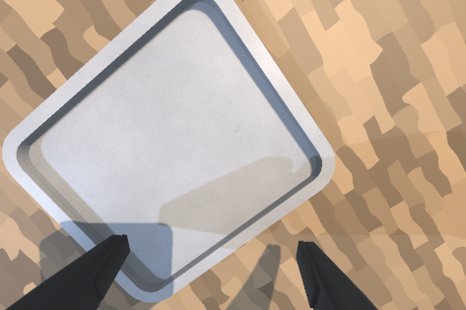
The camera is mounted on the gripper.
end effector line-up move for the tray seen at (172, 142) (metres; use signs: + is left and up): 0.02, 0.04
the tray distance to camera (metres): 0.13
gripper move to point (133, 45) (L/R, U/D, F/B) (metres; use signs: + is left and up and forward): 0.04, 0.08, 0.03
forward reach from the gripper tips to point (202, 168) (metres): 0.03
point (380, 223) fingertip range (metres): 0.10
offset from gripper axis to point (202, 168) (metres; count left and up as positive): 0.01, 0.03
